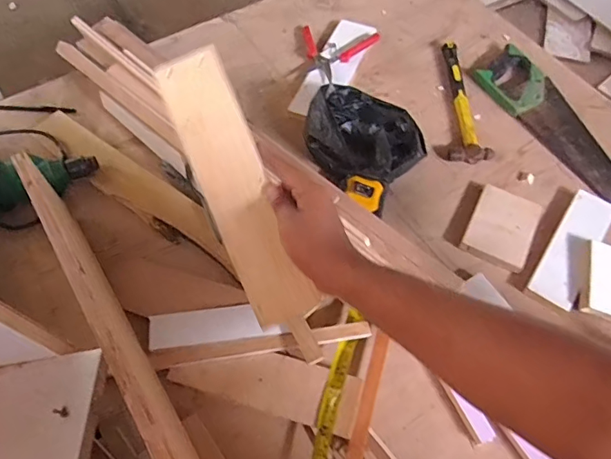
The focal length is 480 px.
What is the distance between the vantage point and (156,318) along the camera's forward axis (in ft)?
2.12

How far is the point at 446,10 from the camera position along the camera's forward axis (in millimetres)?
1009

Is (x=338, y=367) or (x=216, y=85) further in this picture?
(x=338, y=367)

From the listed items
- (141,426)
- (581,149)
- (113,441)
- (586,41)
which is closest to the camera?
(141,426)

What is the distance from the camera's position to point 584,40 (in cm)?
200.7

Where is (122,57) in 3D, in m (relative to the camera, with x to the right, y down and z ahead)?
(-0.310, -0.291, 0.813)

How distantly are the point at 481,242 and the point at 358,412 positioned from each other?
318mm

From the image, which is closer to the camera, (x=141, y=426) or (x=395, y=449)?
(x=141, y=426)

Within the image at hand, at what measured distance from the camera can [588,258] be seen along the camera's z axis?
696 millimetres

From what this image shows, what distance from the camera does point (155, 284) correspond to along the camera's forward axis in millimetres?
698

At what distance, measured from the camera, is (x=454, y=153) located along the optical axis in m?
0.82

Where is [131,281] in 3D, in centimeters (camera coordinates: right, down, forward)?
(-25.3, 7.6, 70.0)

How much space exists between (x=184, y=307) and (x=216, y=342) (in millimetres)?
71

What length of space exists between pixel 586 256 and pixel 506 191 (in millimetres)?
152

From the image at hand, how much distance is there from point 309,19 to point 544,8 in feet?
5.26

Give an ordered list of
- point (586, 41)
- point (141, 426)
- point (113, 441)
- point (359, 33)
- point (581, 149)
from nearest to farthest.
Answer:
point (141, 426) < point (113, 441) < point (581, 149) < point (359, 33) < point (586, 41)

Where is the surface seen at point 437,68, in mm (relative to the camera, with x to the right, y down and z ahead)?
(253, -307, 918)

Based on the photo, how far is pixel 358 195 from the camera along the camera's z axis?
736mm

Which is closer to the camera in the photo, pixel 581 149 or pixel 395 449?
pixel 395 449

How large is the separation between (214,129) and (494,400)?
1.189ft

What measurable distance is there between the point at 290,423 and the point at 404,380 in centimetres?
15.9

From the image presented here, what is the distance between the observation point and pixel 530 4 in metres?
2.12

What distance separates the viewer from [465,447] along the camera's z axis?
60.6cm
